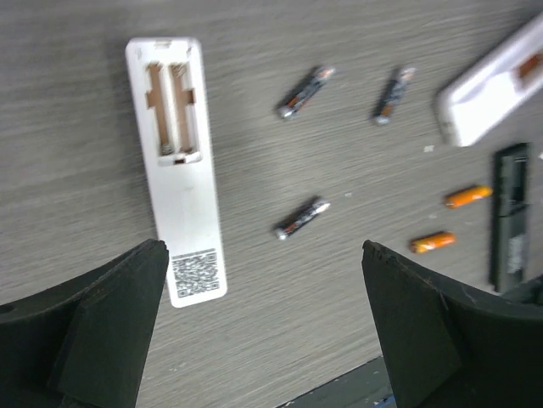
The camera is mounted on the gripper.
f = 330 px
**Let me know the depth of the spot at pixel <18, 376>. Give it in centimeters. A rough figure will do.**
6 centimetres

**Range to the spot at pixel <486, 250>, in centimeters? A rough figure will do.**
33 centimetres

**Judge whether the spot at pixel <18, 217> lies more than 8 centimetres away from the camera. True or false?**
true

**How far back from the lens is the spot at pixel <95, 337>, in centimeters? A rough figure will do.**
9 centimetres

**closer to camera: the spot at pixel <487, 27> or the spot at pixel <344, 30>?**
the spot at pixel <344, 30>

